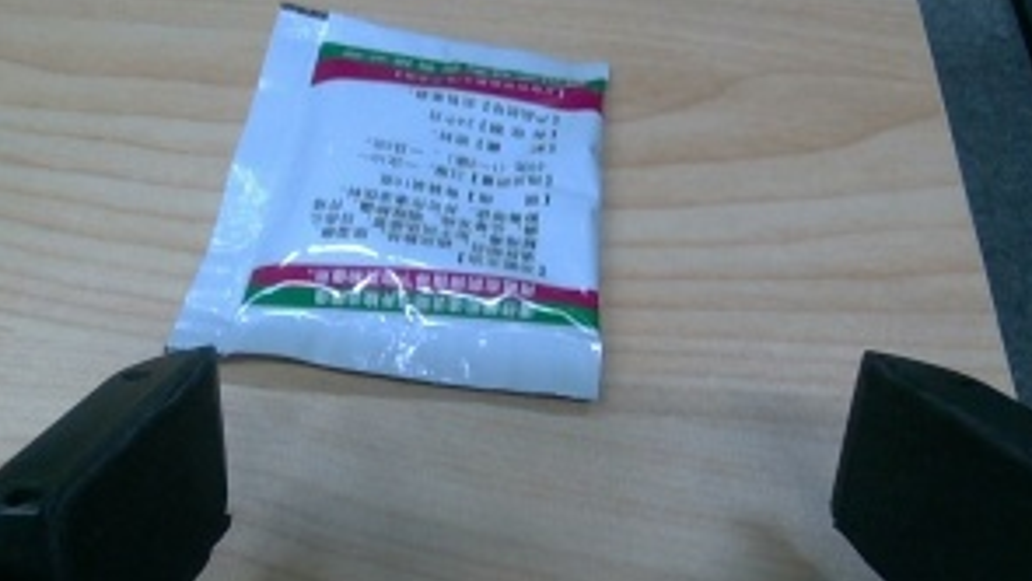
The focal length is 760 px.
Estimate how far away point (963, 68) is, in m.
1.031
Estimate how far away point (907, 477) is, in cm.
8.0
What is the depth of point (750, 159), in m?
0.147
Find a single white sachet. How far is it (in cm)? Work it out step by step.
Pixel: (414, 201)
Edge pixels: (228, 176), (598, 227)
Apparent size = sqrt((598 - 228)^2 + (227 - 176)^2) = 373 px
Physical size ≈ 7.0 cm
Depth = focal length * physical size / apparent size = 760 * 7.0 / 373 = 14.3 cm
